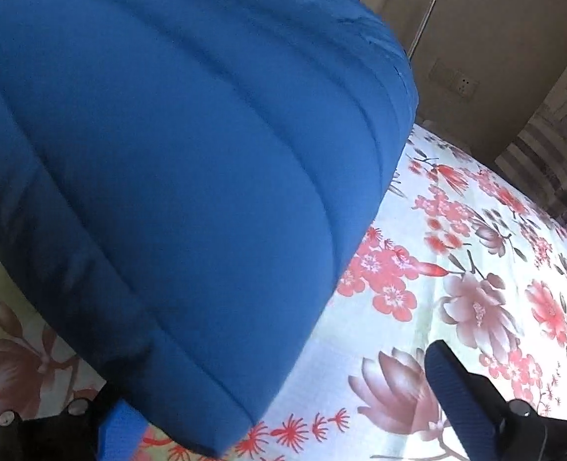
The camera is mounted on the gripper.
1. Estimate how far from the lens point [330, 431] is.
10.0 cm
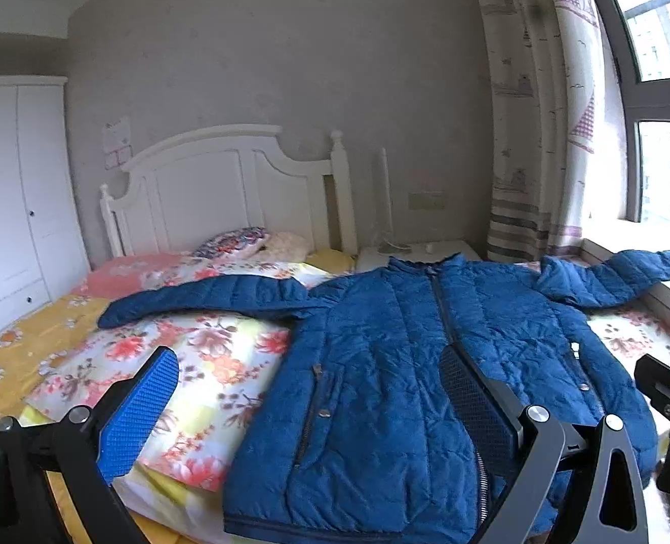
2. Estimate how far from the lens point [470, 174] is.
131.8 cm
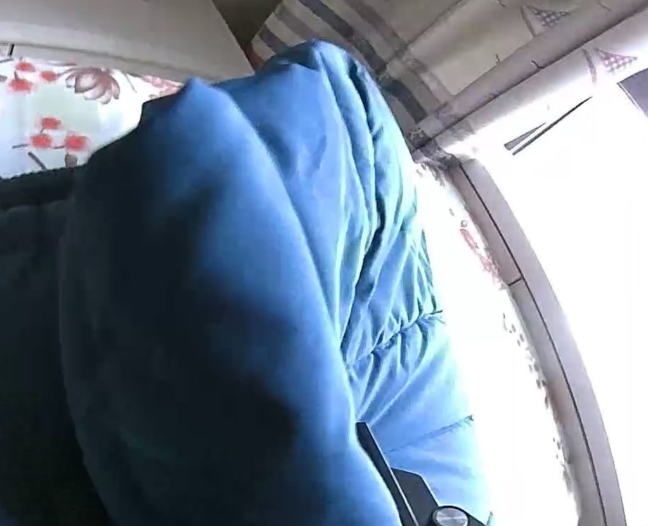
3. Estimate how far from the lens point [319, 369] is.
6.5 cm
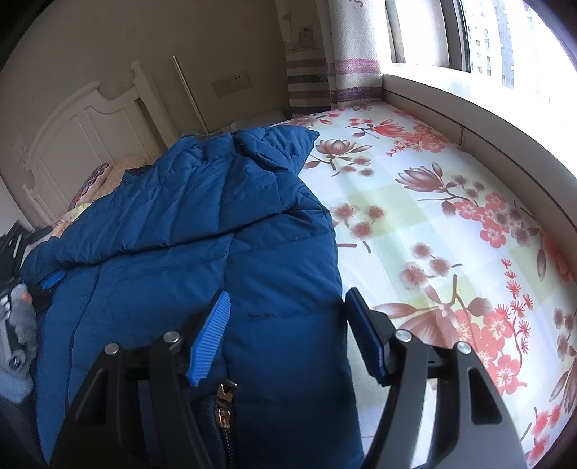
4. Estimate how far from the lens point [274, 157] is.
21.5 cm
